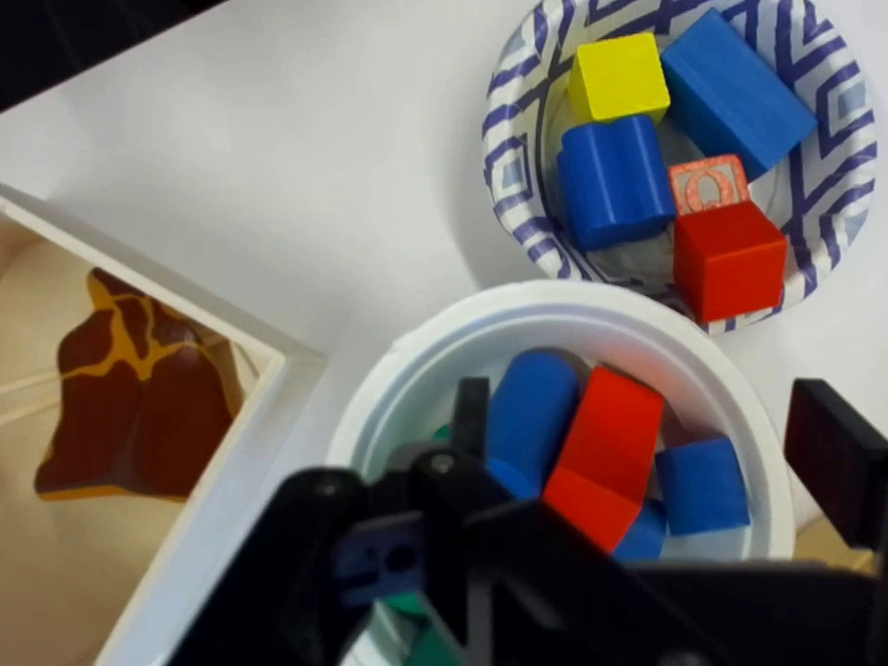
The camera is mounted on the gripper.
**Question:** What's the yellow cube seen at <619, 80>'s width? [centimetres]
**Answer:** It measures about 3.8 centimetres.

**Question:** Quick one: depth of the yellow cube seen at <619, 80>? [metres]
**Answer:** The depth is 0.253 metres.

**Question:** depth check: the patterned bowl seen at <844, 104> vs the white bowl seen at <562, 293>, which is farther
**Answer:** The patterned bowl is the more distant one.

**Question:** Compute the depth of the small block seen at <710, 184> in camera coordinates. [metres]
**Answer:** Approximately 0.259 metres.

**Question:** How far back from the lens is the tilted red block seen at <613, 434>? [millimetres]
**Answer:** The camera is 216 millimetres from the tilted red block seen at <613, 434>.

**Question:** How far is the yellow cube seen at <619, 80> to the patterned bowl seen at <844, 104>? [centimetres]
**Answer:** Roughly 8.9 centimetres.

